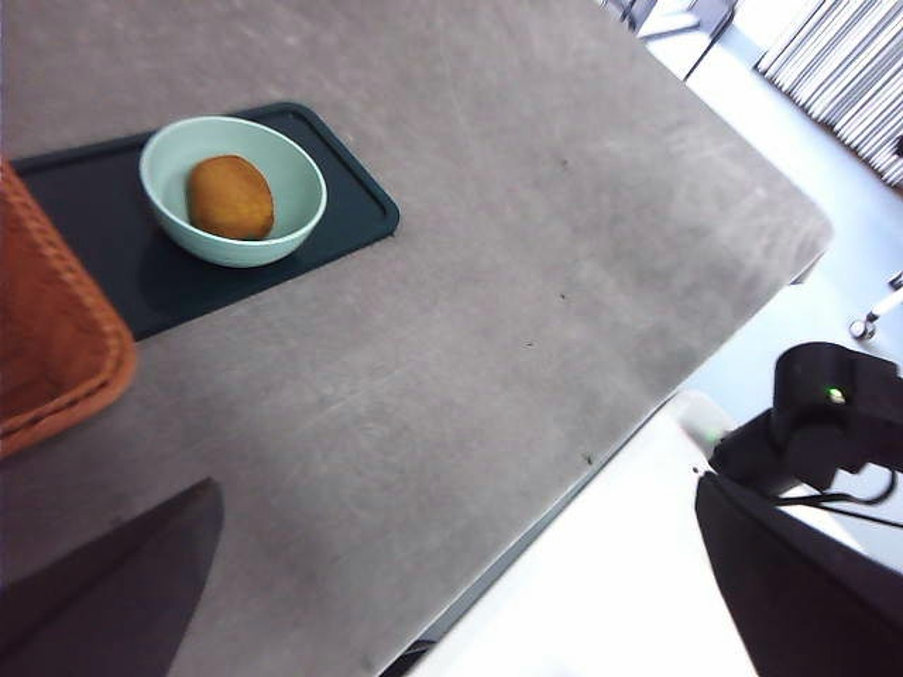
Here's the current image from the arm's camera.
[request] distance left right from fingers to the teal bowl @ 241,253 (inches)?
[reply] 6.0 inches to the left
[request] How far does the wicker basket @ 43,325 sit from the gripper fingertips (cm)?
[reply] approx. 34.0 centimeters
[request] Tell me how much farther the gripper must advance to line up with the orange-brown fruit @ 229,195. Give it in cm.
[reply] approx. 34.8 centimeters
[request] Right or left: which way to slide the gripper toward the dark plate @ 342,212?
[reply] left
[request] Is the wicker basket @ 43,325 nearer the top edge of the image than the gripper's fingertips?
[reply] yes
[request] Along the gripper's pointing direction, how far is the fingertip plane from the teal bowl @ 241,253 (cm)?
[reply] approx. 32.8 centimeters
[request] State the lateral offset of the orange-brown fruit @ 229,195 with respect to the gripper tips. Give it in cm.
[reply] 16.3 centimeters to the left
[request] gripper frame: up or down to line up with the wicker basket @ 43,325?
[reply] down
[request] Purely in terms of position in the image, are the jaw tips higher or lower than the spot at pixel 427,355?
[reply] lower
